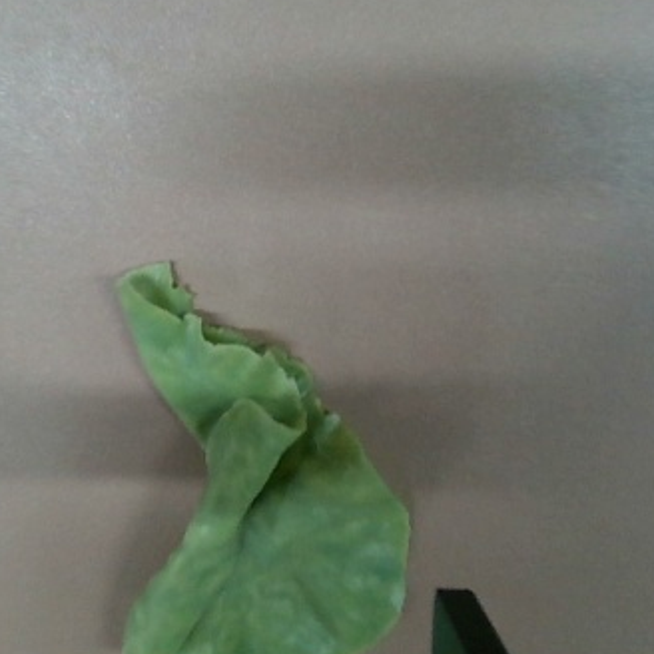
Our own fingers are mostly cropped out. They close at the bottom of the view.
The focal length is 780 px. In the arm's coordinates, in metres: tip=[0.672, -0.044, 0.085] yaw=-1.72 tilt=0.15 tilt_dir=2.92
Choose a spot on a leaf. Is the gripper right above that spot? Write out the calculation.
Leaf: at (282, 583)
Where the gripper would land: (222, 493)
Error right in the image ≈ 0.018 m
Error up in the image ≈ -0.040 m
Image right, in the arm's axes = (cos(yaw), sin(yaw)) = (cos(-1.72), sin(-1.72)) = (-0.149, -0.989)
Image up, in the arm's axes = (-sin(yaw), cos(yaw)) = (0.989, -0.149)
Move = error right × image right + error up × image up = 0.018 × (-0.149, -0.989) + (-0.040) × (0.989, -0.149) = (-0.042, -0.012) m
New position = tip + move = (0.672, -0.044) + (-0.042, -0.012) = (0.630, -0.056) m
Length of the move = √((-0.042)² + (-0.012)²) = 0.044 m
Lined up (within 0.02 m)? 0.044 ≥ 0.02, so no
